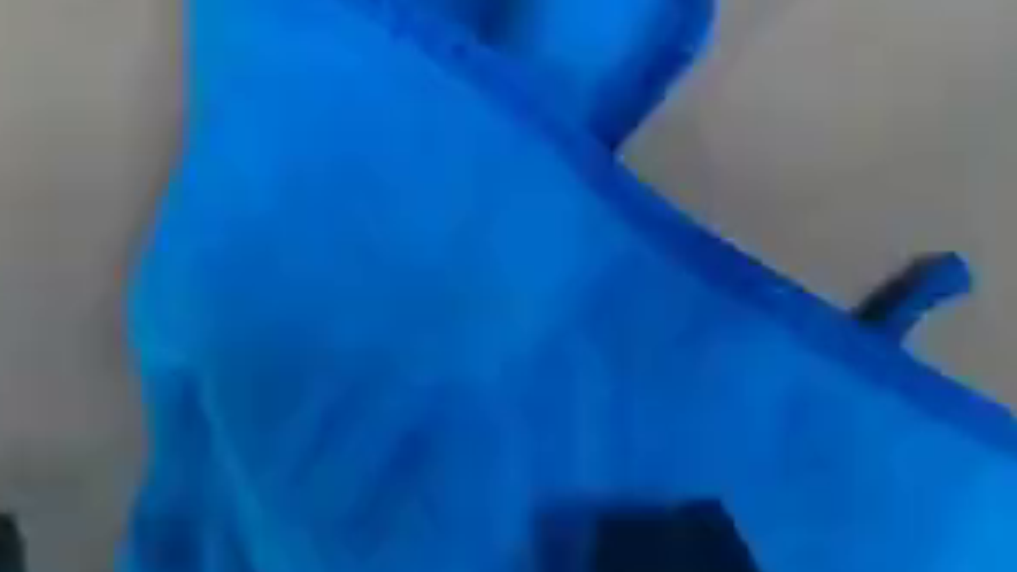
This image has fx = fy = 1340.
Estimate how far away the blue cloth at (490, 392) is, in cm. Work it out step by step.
Actual span ≈ 10.4 cm
Opposite edges: (143, 392), (973, 392)
Apparent span = 973 − 143 = 830 px
Distance from the camera = focal length × actual span ÷ apparent span = 1340 × 10.4 ÷ 830 = 16.8 cm
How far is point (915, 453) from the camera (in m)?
0.16
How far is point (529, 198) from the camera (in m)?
0.16
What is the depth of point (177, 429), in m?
0.16
